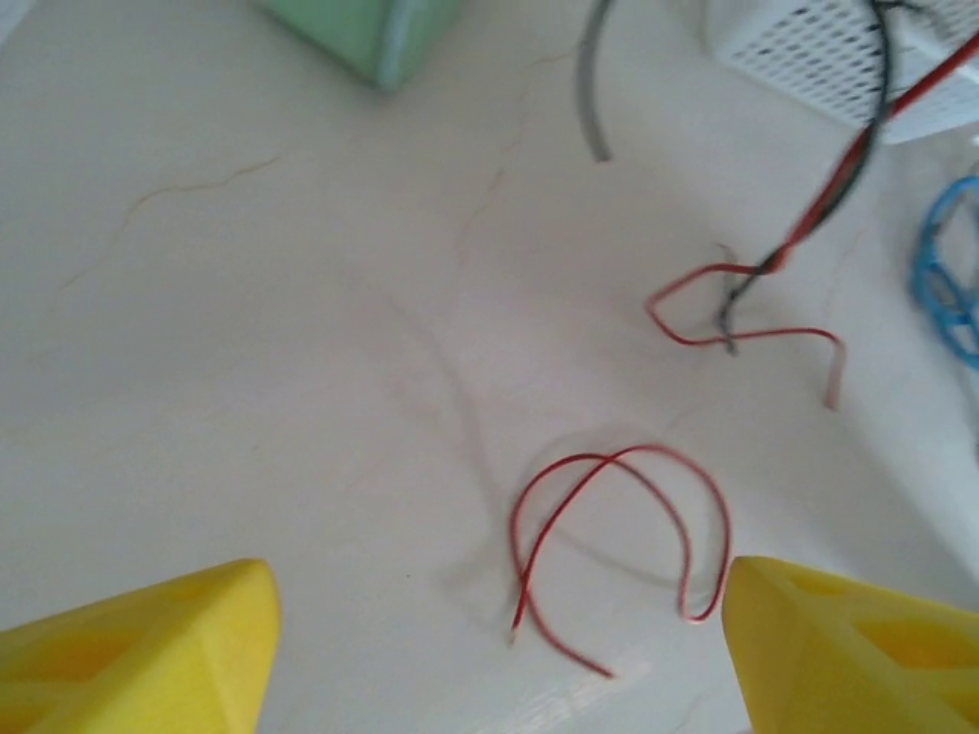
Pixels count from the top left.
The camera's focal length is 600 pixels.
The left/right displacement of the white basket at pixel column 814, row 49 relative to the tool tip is 21.0 cm right.
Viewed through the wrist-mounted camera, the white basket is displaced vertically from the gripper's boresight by 9.0 cm up.
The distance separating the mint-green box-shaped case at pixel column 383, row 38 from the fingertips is 26.9 cm.
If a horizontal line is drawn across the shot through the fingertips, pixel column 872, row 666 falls below it.
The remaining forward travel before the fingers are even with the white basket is 37.8 cm.
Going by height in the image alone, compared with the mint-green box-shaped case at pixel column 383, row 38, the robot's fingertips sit lower.
